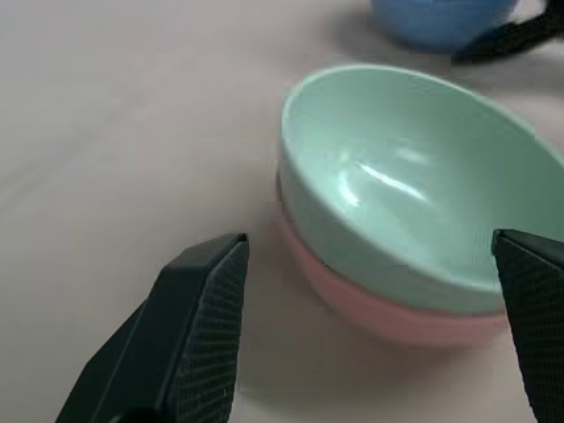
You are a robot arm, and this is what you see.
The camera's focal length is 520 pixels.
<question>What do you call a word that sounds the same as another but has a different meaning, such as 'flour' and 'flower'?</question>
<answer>A homophone</answer>
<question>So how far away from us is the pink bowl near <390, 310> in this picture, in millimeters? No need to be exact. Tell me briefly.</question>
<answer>Close to 185 millimetres.</answer>
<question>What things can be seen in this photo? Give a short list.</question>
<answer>Bowls, gripper fingers, a pale surface, a dark object</answer>
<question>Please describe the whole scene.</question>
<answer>A pale green bowl sits inside a pink one on a light surface, with two dark, ridged gripper fingers in the foreground. Part of a blue object and something black show at the top right. The picture is a little blurry.</answer>
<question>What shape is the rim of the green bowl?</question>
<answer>The green bowl's rim is round.</answer>
